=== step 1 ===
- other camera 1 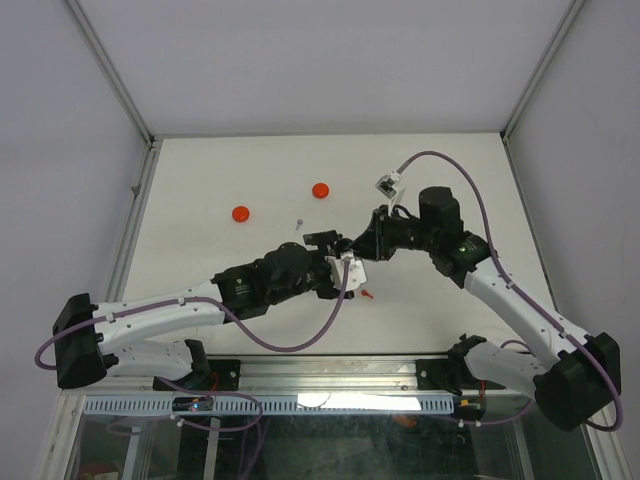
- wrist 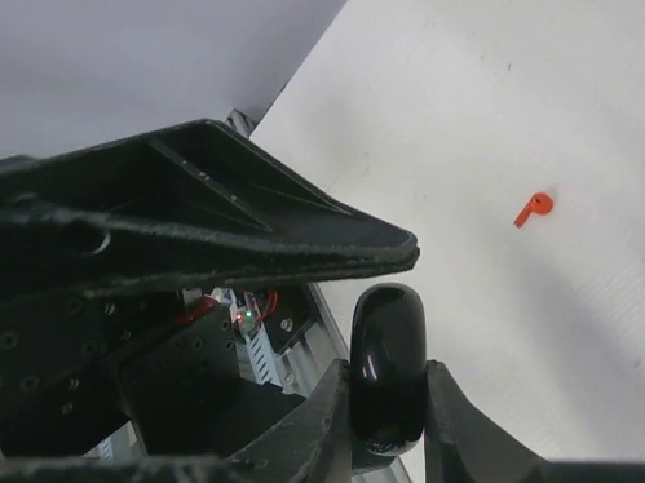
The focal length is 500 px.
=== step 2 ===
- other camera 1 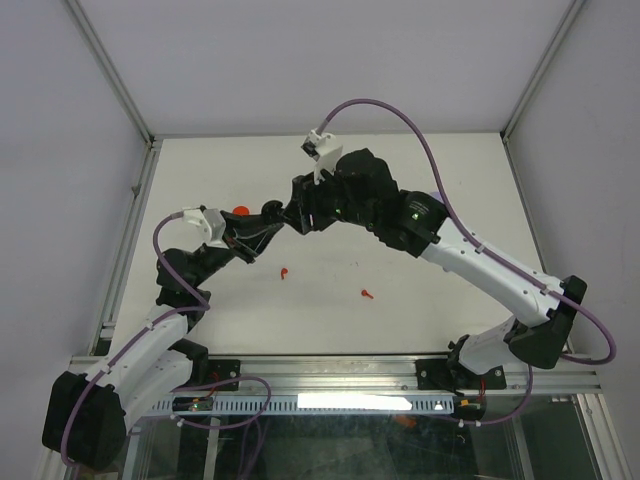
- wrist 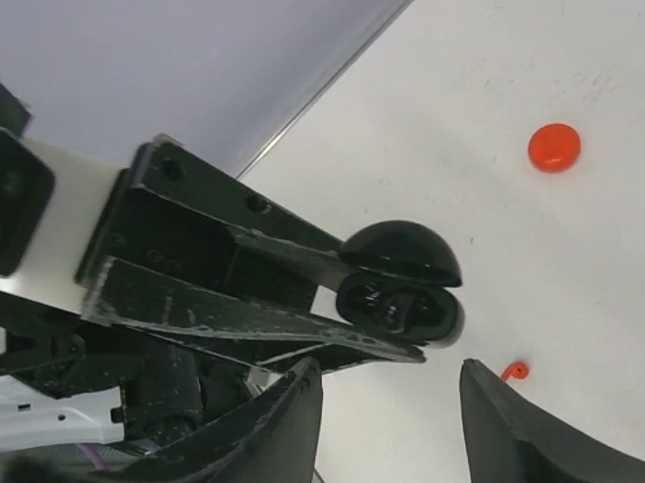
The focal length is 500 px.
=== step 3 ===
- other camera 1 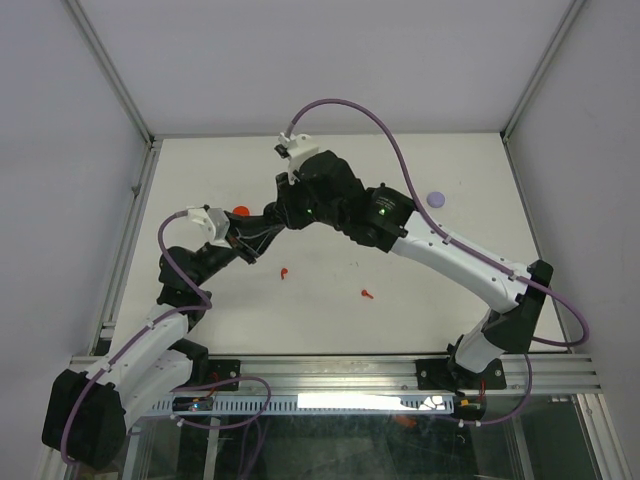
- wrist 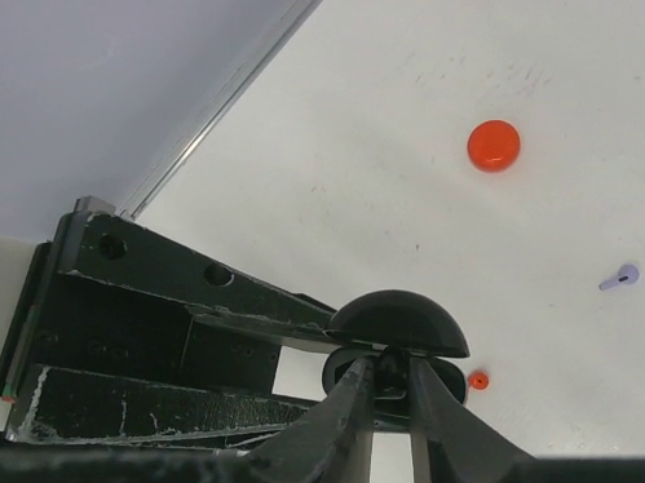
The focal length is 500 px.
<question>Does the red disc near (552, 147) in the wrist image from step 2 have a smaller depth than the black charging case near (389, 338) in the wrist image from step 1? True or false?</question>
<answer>false</answer>
